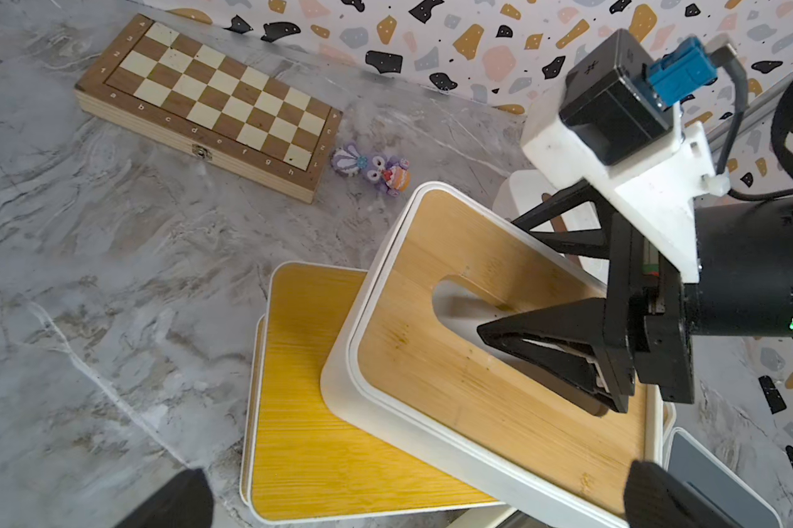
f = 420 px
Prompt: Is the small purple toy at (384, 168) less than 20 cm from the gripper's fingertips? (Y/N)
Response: N

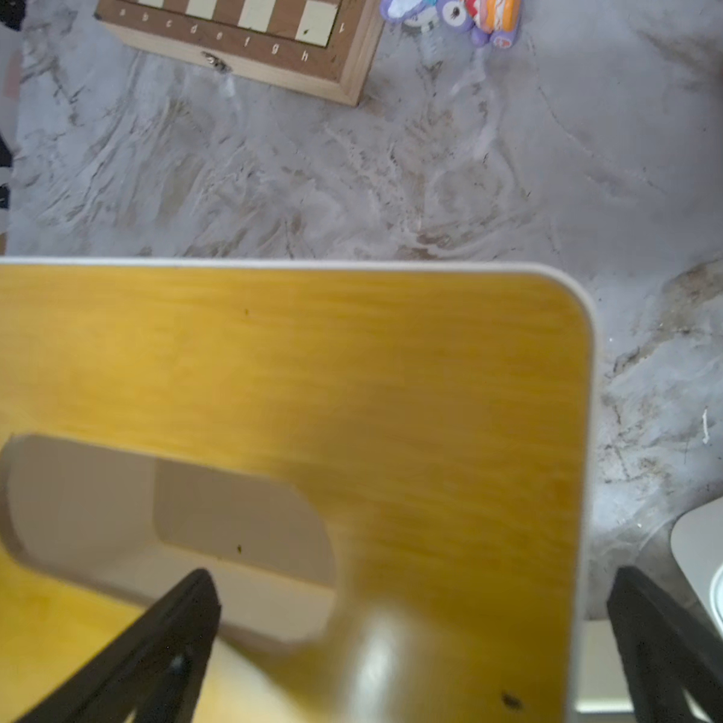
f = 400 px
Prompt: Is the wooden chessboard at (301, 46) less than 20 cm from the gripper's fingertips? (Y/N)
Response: N

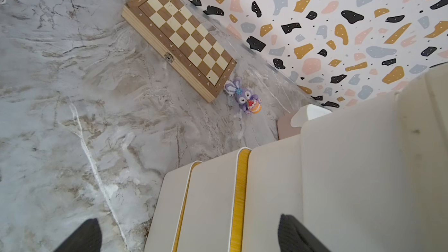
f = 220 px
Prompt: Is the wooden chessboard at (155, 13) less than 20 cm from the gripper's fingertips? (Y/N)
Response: N

